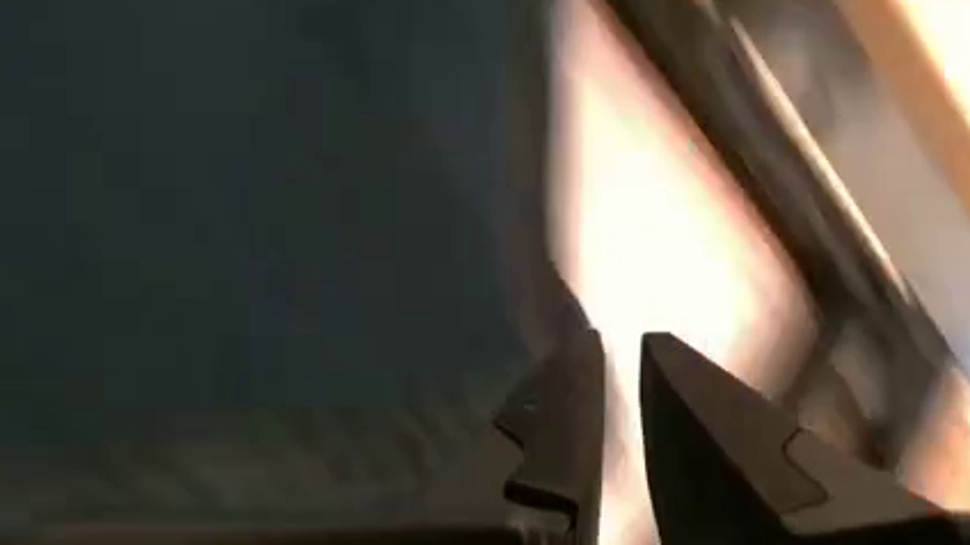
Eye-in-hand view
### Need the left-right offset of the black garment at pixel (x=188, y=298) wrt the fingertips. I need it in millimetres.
My estimate is 95 mm to the left.

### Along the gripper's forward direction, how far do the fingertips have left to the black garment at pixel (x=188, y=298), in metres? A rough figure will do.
0.06 m more.

